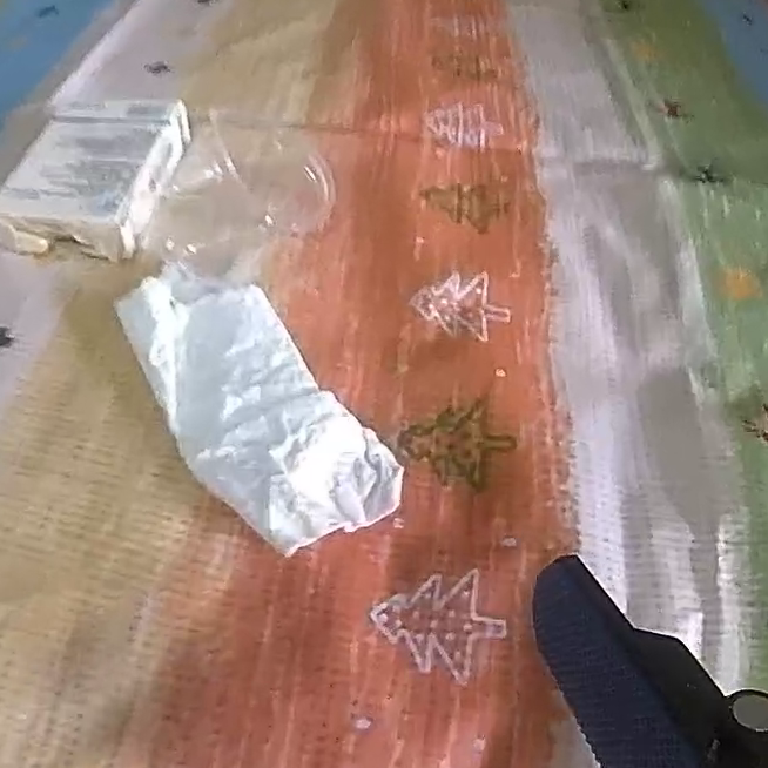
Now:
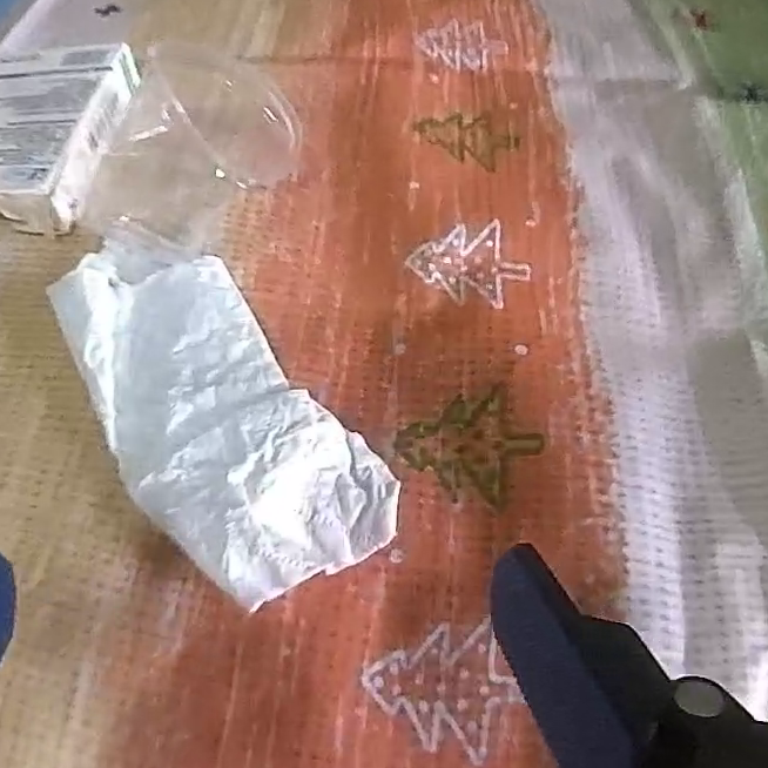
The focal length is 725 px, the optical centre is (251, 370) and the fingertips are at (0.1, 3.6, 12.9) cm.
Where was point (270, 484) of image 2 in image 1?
[303, 460]
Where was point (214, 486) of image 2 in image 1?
[259, 459]
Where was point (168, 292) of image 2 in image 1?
[219, 312]
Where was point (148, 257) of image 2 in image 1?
[201, 283]
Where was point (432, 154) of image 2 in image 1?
[435, 216]
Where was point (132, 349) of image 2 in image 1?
[189, 353]
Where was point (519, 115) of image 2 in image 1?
[509, 187]
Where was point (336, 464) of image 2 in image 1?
[354, 450]
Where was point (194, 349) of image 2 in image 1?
[242, 356]
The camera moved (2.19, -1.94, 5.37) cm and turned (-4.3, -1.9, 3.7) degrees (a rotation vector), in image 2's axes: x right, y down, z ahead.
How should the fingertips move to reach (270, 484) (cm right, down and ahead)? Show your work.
Same point in image 1: (303, 460)
Lens distortion: small
With the camera's turn undone = (303, 460) rotated by (4.3, 1.9, -3.7) degrees = (331, 401)
Shift in y = 401 - 484 = -83 px
Pixels from centre = 401 - 370 = 31 px
Depth = (focal length * move down - pixels from centre * move ahead) / shift = (725 * (-1.94) - 31 * 5.37) / (-83) = (-1406.5 - 166.47) / (-83) = -1572.97 / (-83) = 19.0 cm
Right of the camera = (x - centre x) * depth / focal length = (270 - 251) * 19.0 / 725 = 0.5 cm
Down from the camera = (y - centre y) * depth / focal length = (484 - 370) * 19.0 / 725 = 3.0 cm
From the fingertips = (right, down, depth) - fingertips = (0.5, 3.0, 19.0) - (0.1, 3.6, 12.9) = (0.4, -0.6, 6.1) cm
Between the fingers? no
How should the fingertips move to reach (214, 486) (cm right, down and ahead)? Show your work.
Same point in image 1: (259, 459)
Lens distortion: small
With the camera's turn undone = (259, 459) rotated by (4.3, 1.9, -3.7) degrees = (287, 403)
Shift in y = 403 - 486 = -83 px
Pixels from centre = 403 - 370 = 33 px
Depth = (focal length * move down - pixels from centre * move ahead) / shift = (725 * (-1.94) - 33 * 5.37) / (-83) = (-1406.5 - 177.21) / (-83) = -1583.71 / (-83) = 19.1 cm
Right of the camera = (x - centre x) * depth / focal length = (214 - 251) * 19.1 / 725 = -1.0 cm
Down from the camera = (y - centre y) * depth / focal length = (486 - 370) * 19.1 / 725 = 3.1 cm
From the fingertips = (right, down, depth) - fingertips = (-1.0, 3.1, 19.1) - (0.1, 3.6, 12.9) = (-1.1, -0.5, 6.2) cm
Between the fingers? no
